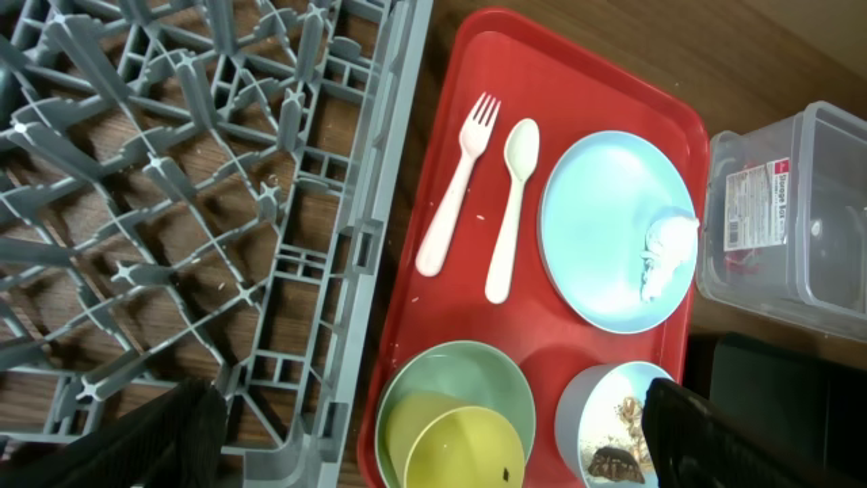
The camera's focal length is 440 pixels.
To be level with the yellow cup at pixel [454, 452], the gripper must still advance 14.4 centimeters.
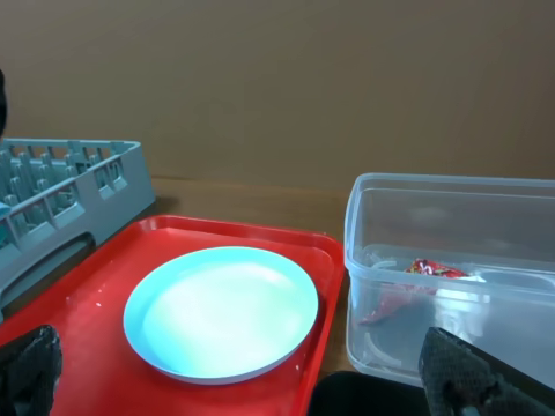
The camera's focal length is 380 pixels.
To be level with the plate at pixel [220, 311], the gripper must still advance 22.3 centimeters.
